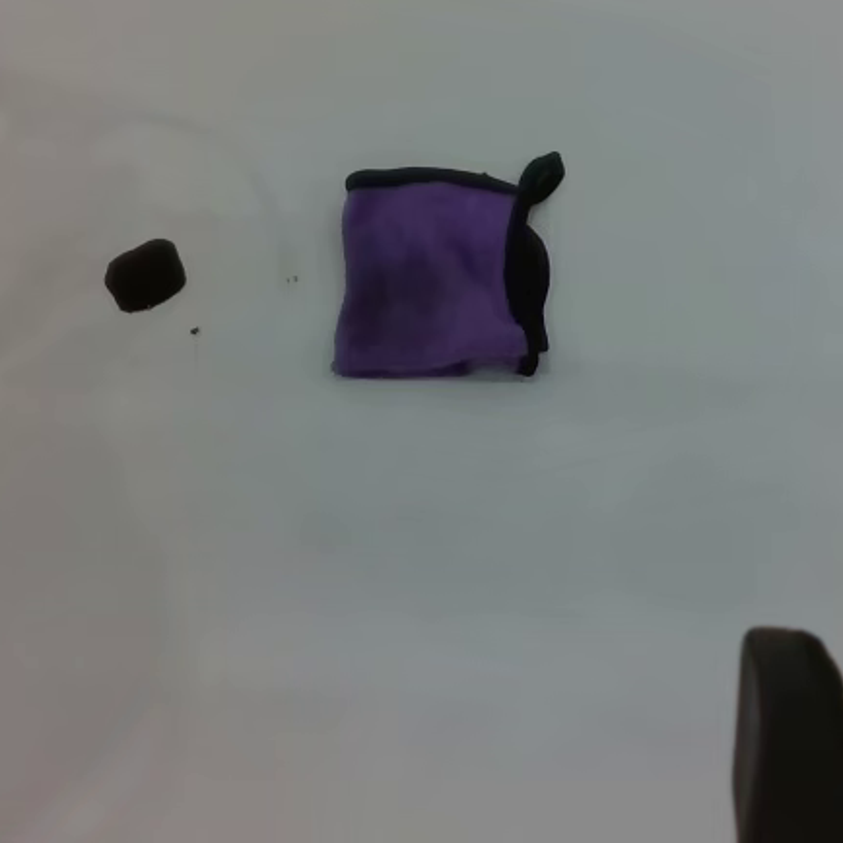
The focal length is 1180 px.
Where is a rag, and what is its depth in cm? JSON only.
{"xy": [430, 278], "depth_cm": 58.5}
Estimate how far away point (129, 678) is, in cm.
49.1
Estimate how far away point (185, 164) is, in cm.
64.3
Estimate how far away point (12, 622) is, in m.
0.505
